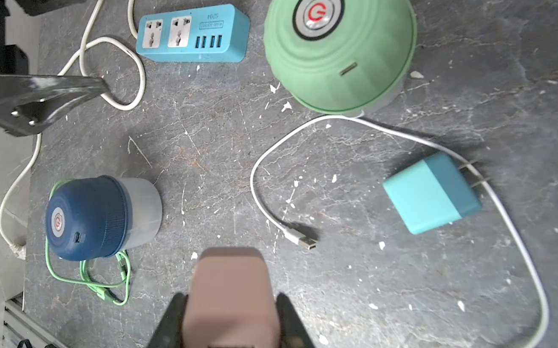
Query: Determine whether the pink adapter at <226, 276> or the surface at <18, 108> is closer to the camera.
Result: pink adapter at <226, 276>
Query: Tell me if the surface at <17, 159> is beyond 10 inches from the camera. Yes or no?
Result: yes
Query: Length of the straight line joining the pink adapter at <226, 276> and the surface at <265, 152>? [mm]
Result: 222
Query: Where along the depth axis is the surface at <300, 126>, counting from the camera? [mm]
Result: 284
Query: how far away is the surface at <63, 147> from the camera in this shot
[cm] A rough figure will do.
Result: 49
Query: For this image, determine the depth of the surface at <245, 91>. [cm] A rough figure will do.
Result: 31
